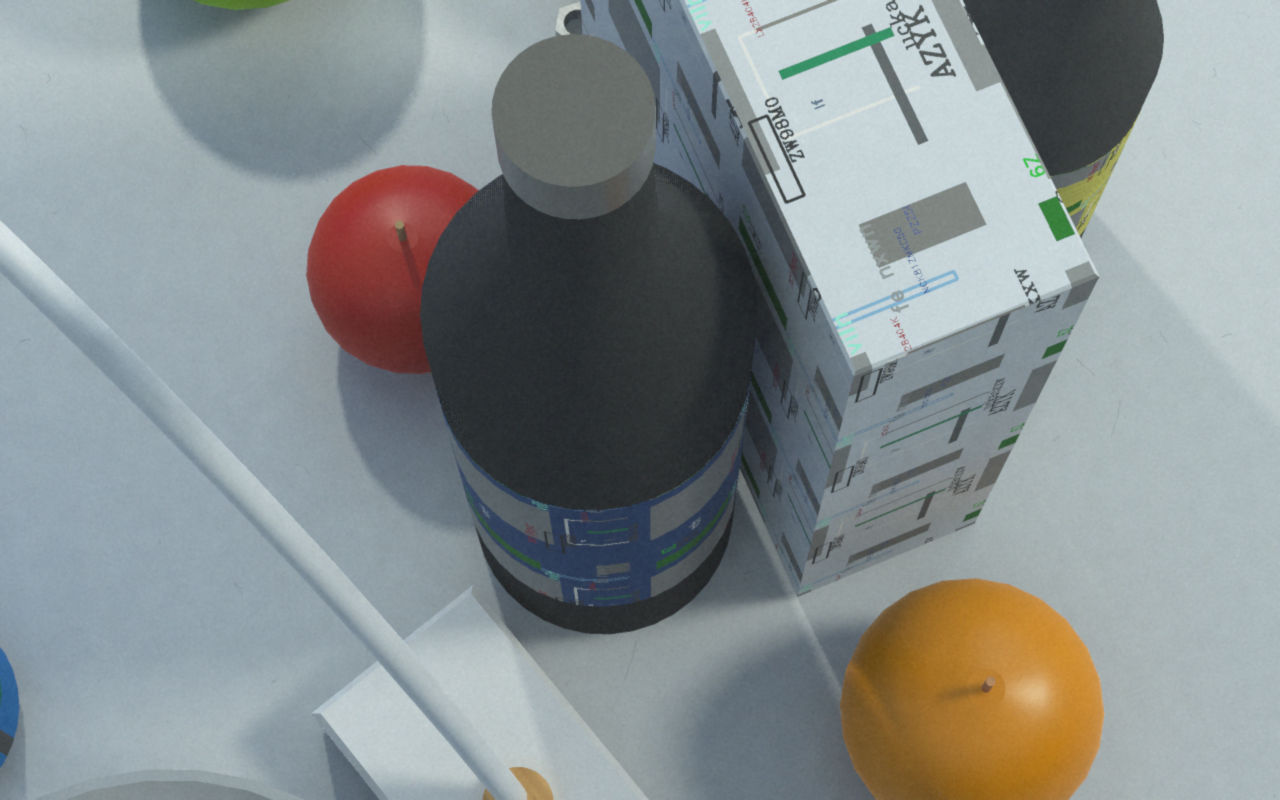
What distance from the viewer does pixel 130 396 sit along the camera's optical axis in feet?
1.876

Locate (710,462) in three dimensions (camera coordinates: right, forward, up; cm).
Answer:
(1.7, 61.3, -1.5)

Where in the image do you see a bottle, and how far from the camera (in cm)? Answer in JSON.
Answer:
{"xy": [591, 349], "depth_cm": 54.0}

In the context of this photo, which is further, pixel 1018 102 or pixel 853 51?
pixel 1018 102

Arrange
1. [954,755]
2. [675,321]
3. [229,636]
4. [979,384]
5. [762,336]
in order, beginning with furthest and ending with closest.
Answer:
[229,636] > [954,755] > [762,336] > [979,384] > [675,321]

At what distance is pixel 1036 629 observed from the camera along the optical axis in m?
0.690

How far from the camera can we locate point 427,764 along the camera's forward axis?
71.5 cm

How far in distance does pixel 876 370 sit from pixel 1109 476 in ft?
0.785

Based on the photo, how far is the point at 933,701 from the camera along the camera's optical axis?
68.0 centimetres

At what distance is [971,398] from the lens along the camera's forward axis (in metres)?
0.604

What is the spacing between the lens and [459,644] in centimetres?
72.4

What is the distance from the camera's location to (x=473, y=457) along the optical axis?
60.7 centimetres

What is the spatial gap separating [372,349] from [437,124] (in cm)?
9.3

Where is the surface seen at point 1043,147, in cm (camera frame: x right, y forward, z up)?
(10.1, 64.8, 6.3)

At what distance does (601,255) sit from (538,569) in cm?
19.3

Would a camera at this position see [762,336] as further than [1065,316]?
Yes

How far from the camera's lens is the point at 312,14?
80.6cm

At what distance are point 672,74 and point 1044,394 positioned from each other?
21.0cm
